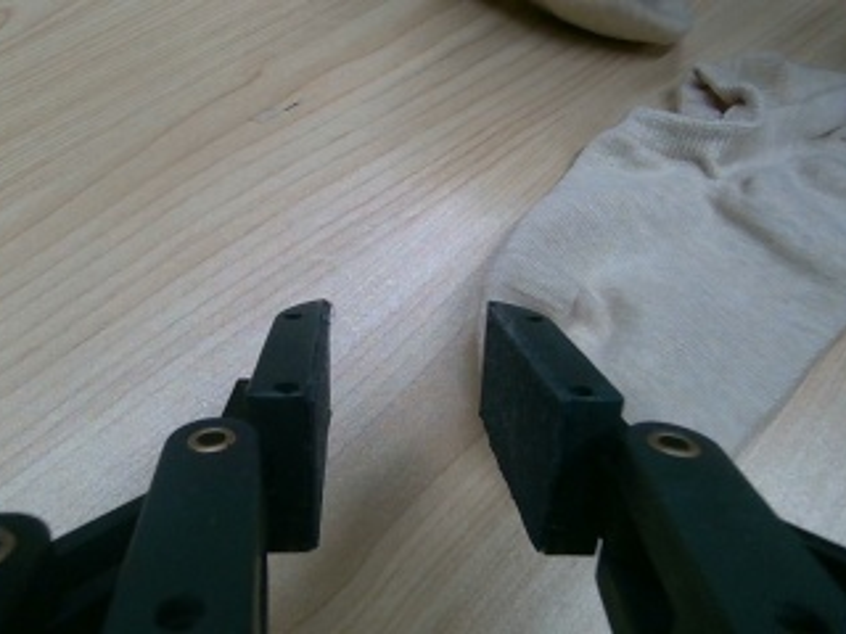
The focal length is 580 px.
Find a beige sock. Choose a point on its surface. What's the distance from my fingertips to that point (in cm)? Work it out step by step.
Where the fingertips would meet: pixel (400, 355), depth ≈ 11.4 cm
Beige sock: pixel (704, 249), depth ≈ 16.1 cm
Ahead = object depth − fingertip depth = 16.1 − 11.4 = 4.7 cm
Right of the fingertips ≈ 9.0 cm
Down from the fingertips ≈ -2.7 cm
Distance = √(ahead² + right² + down²) = √(4.7² + 9.0² + (-2.7)²) = 10.5 cm
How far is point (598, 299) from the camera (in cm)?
15.5
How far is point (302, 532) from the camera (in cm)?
7.6
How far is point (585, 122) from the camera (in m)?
0.191
